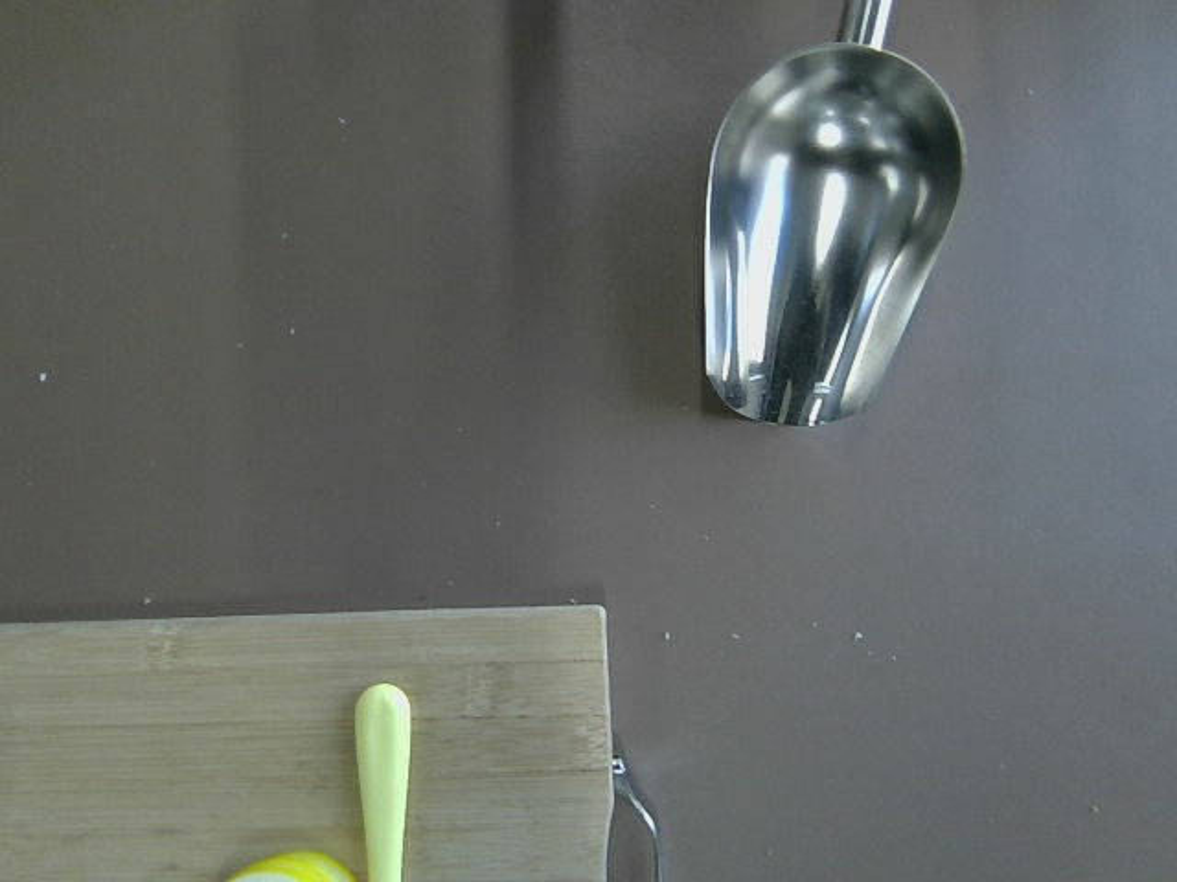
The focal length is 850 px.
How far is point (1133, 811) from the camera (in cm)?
35.5
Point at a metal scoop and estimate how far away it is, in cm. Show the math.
Location: (839, 147)
Edges: (746, 413), (884, 41)
Apparent span = √((884 - 746)² + (413 - 41)²) = 397 px
True span ≈ 15.3 cm
Depth = focal length · true span / apparent span = 850 · 15.3 / 397 = 32.8 cm
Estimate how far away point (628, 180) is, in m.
0.373
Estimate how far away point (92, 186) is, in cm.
38.1
